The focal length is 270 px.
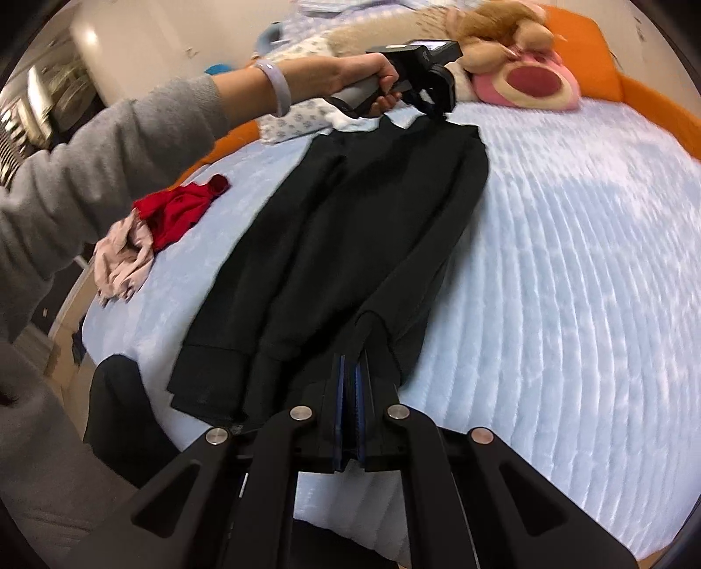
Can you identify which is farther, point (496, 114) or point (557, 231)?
point (496, 114)

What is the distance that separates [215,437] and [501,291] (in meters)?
0.229

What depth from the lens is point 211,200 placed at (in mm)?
741

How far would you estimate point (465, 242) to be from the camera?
10.21 inches

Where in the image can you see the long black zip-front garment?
(359, 228)

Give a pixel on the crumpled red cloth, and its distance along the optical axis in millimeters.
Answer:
[180,210], 668 millimeters

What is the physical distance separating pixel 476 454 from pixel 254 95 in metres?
0.279

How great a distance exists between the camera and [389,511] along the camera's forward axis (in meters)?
0.131

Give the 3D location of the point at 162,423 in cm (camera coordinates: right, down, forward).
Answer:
(-24.2, 17.0, 25.3)

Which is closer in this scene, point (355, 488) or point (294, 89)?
point (355, 488)

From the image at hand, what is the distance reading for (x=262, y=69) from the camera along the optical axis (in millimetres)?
173

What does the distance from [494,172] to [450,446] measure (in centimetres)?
37.8

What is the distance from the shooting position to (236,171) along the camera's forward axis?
0.885m

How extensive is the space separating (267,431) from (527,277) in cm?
23.7

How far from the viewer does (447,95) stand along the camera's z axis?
0.280 m

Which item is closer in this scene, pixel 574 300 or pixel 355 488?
pixel 355 488

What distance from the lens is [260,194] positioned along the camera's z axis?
616 mm

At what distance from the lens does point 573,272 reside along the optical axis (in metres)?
0.188

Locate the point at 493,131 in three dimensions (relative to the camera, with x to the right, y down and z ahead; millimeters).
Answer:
(285, -318, 415)
